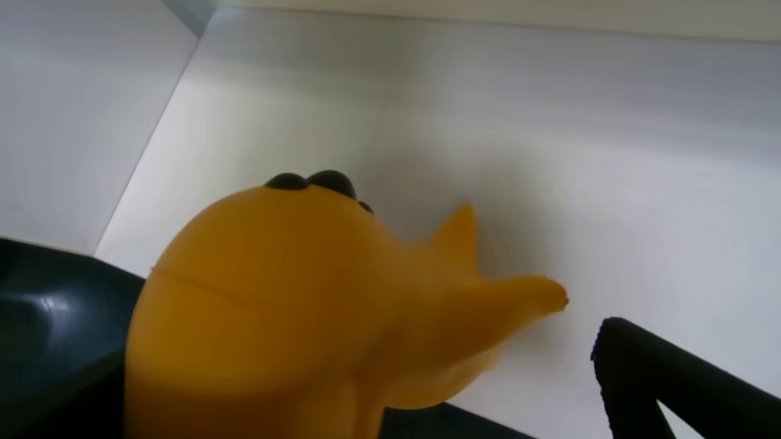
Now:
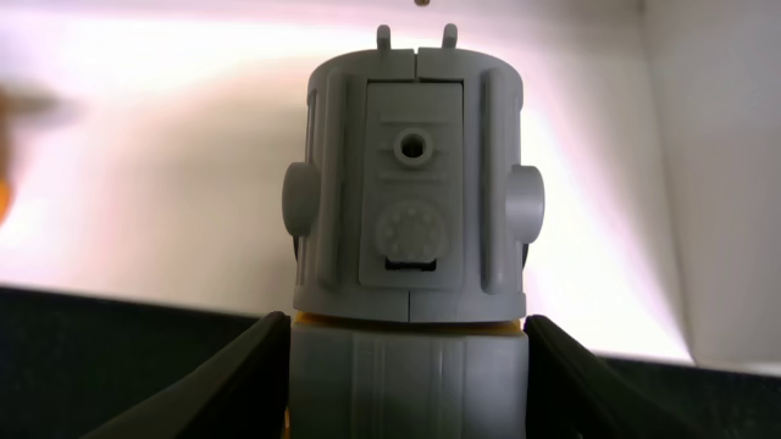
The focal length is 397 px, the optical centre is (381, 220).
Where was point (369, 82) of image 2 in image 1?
moved
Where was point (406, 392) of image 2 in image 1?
moved
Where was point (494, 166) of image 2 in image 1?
out of view
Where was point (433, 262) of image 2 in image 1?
moved
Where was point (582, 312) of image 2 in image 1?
out of view
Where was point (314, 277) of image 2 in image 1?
moved
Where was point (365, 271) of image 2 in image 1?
moved
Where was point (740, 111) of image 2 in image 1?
out of view
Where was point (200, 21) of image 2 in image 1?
[681, 145]
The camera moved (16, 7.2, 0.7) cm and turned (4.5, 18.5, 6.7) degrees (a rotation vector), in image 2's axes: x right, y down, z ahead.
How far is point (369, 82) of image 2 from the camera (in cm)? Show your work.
Match in image 1: it moved, so can't triangulate
Depth by eye ~ 8.5 cm
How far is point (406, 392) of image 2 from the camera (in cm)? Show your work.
Match in image 1: it moved, so can't triangulate
Depth by eye ~ 7.1 cm
